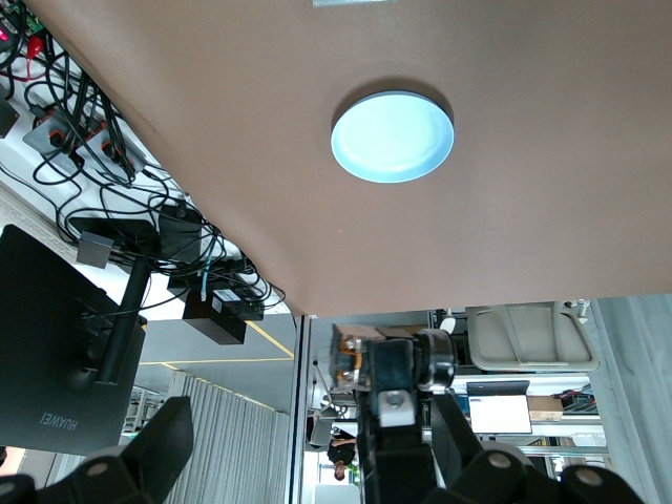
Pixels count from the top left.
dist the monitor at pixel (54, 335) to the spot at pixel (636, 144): 1062 mm.
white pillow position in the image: Not visible.
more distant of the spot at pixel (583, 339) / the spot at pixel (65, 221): The spot at pixel (583, 339).
